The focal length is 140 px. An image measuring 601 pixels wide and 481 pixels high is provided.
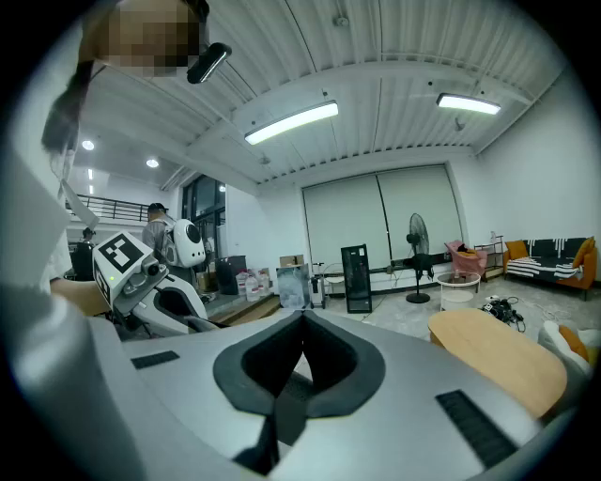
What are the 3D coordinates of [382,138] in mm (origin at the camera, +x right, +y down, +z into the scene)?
(1516, -2007, 2153)

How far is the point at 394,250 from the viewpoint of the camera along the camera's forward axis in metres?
2.737

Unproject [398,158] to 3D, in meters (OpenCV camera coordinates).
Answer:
(2.032, -1.812, 2.435)

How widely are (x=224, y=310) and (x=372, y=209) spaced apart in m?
3.524

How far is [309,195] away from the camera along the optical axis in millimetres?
3369

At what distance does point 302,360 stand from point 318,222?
270.4 cm

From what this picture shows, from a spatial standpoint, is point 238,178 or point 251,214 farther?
point 251,214

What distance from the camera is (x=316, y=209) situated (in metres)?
3.299

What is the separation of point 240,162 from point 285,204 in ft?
4.505

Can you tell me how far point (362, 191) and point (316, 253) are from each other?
1.776 m

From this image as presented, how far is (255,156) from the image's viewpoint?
240.0cm

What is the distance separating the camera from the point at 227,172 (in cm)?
249.7

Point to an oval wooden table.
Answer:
[497, 353]

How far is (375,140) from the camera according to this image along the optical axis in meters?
2.237

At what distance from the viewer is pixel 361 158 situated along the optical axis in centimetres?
270.9

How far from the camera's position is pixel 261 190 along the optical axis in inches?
137.30

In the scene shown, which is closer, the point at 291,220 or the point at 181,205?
the point at 291,220

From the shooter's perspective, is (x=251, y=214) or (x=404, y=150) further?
(x=251, y=214)
